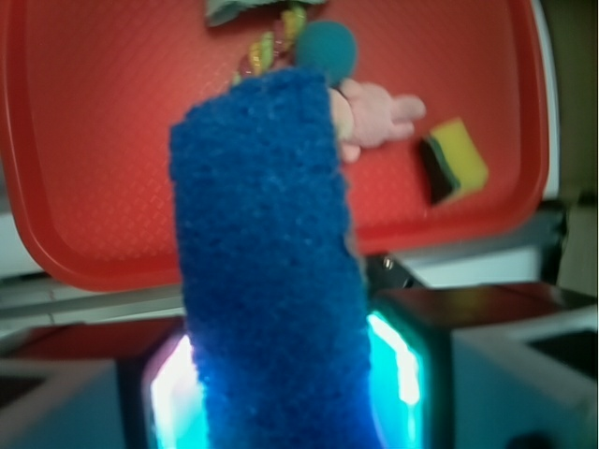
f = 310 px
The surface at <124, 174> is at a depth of 0.208 m.
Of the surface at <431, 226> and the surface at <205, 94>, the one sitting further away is the surface at <431, 226>.
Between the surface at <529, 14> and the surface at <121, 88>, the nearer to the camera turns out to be the surface at <121, 88>.
